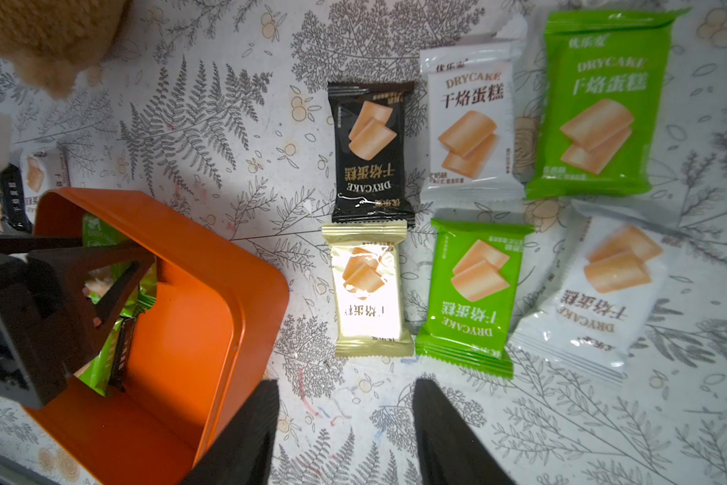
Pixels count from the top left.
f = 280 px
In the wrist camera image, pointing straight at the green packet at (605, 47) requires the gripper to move up.
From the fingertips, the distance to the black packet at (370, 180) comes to 4 inches.
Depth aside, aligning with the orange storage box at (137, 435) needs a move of 7 inches left and 7 inches down.
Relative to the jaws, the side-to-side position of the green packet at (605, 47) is 5 inches right.
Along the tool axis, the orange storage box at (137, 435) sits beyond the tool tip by 3 inches.
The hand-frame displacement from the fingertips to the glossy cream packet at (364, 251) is 0 inches right, 0 inches up and 3 inches forward.
